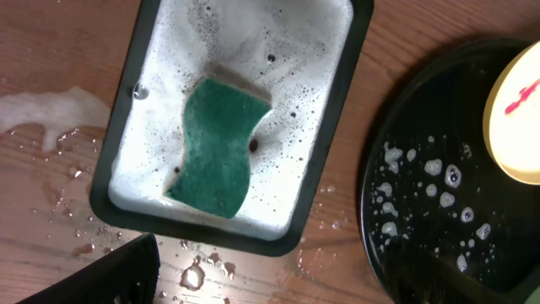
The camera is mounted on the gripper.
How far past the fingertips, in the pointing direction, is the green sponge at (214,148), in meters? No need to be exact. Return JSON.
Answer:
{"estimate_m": 0.15}
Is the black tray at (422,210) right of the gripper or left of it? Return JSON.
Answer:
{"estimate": "right"}
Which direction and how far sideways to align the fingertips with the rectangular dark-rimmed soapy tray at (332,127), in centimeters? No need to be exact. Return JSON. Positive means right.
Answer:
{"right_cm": 7}
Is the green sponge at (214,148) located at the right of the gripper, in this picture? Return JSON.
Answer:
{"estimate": false}
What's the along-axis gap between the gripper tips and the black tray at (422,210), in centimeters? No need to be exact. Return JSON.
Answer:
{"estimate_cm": 20}
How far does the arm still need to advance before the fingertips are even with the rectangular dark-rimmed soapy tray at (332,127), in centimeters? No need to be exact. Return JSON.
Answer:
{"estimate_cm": 20}
